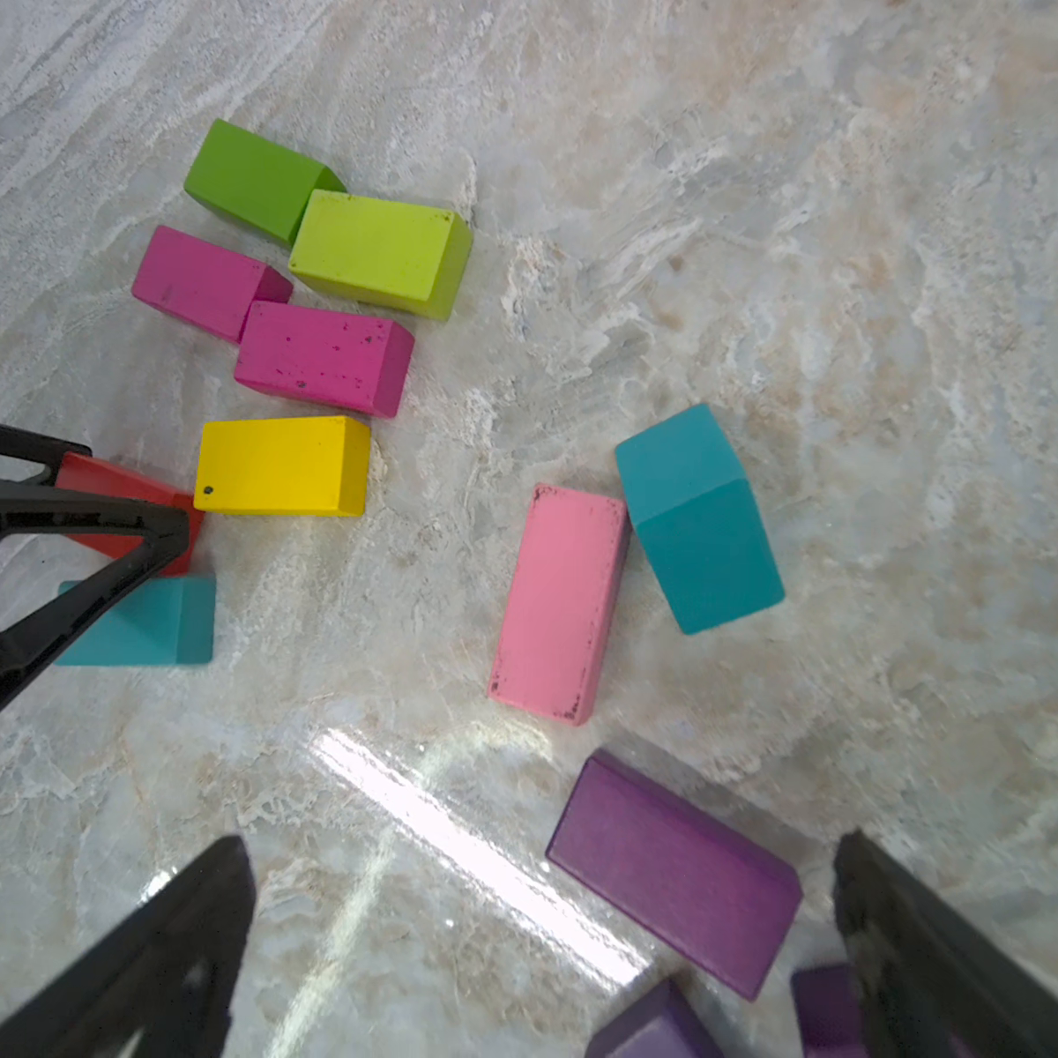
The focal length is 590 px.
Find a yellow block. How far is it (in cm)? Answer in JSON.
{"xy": [274, 465], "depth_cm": 20.3}
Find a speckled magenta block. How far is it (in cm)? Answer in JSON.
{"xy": [333, 358], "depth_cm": 20.2}
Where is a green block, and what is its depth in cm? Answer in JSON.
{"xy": [250, 178], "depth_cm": 22.3}
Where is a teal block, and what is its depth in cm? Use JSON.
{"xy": [697, 523], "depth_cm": 15.1}
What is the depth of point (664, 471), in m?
0.162
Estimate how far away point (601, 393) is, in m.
0.189
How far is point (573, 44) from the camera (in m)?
0.208
